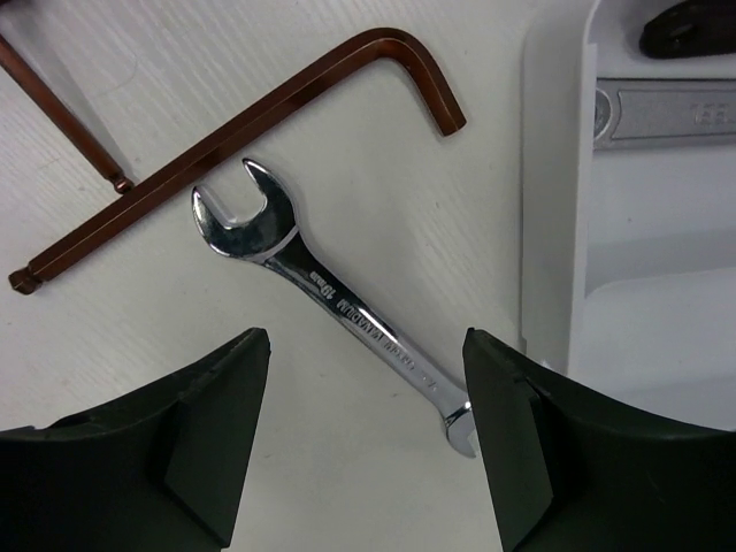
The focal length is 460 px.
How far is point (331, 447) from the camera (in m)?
0.218
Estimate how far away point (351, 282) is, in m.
0.189
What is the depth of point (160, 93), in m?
0.157
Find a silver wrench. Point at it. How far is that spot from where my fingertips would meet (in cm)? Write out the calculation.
Where the fingertips would meet: at (364, 337), depth ≈ 14.9 cm
Silver wrench: at (639, 114), depth ≈ 16.9 cm
Forward = object depth − fingertip depth = 16.9 − 14.9 = 2.0 cm
Right of the fingertips ≈ 10.4 cm
Down from the fingertips ≈ -8.1 cm
Distance = √(forward² + right² + down²) = √(2.0² + 10.4² + (-8.1)²) = 13.3 cm
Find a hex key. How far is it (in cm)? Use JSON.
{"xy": [374, 45], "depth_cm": 15.5}
